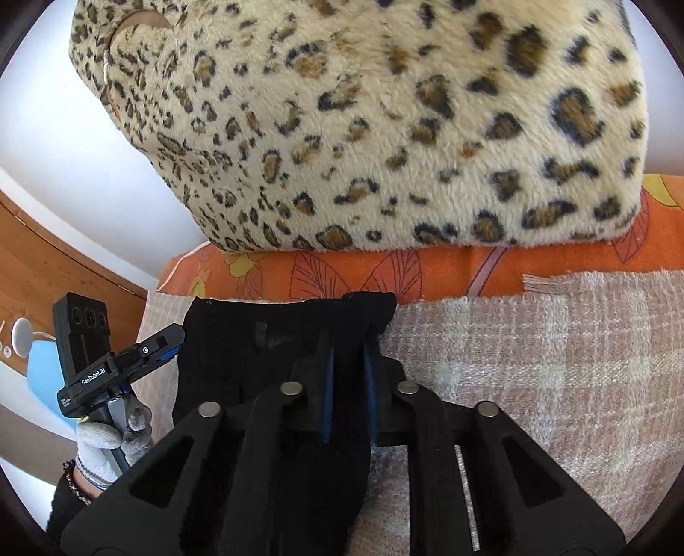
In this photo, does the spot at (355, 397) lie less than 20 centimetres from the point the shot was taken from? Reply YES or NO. YES
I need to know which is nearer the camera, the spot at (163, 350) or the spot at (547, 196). the spot at (547, 196)
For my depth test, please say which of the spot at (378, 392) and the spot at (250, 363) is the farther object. the spot at (250, 363)
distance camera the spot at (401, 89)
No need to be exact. 8 centimetres
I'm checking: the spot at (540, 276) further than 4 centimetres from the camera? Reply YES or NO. YES
